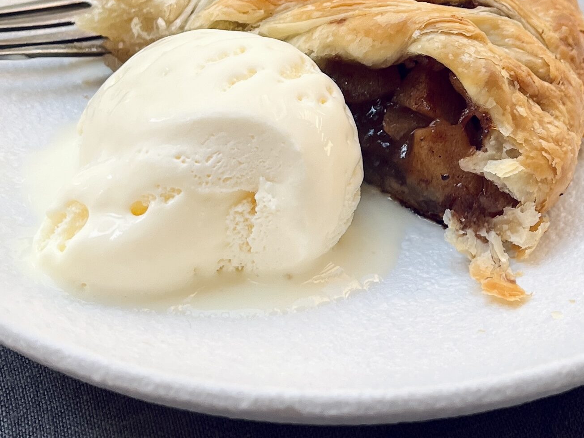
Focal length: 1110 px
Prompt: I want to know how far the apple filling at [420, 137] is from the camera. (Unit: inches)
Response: 9.6 inches.

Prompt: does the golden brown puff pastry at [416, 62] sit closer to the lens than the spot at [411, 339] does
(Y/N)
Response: N.

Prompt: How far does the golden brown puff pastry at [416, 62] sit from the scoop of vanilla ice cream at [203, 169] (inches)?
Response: 2.2 inches.

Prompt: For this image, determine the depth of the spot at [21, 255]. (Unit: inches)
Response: 8.7 inches.

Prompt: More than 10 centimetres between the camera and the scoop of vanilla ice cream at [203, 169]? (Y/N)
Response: Y.

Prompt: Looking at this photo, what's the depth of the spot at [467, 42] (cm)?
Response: 23.6 centimetres.

